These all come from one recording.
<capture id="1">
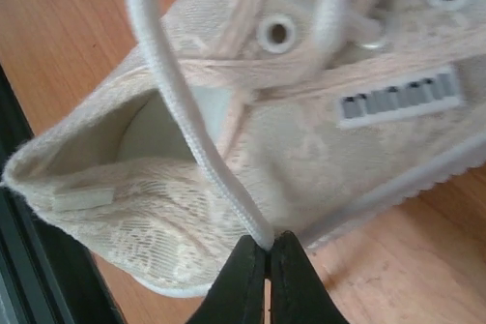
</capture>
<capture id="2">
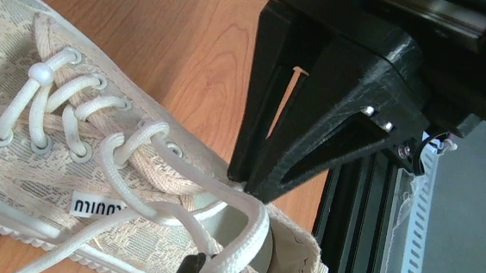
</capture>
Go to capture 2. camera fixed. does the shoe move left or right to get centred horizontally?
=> Right.
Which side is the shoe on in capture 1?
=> Right.
